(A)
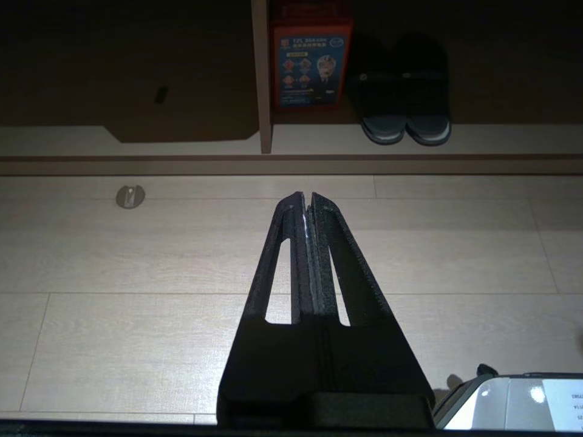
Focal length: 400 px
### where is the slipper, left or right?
right

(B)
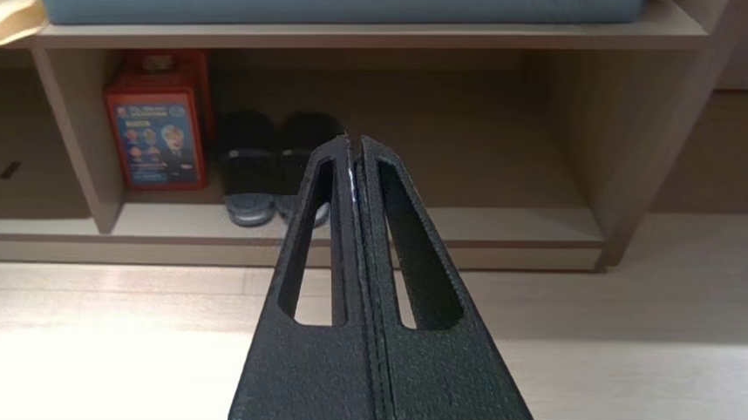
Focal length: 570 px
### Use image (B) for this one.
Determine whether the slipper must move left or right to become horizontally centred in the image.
right

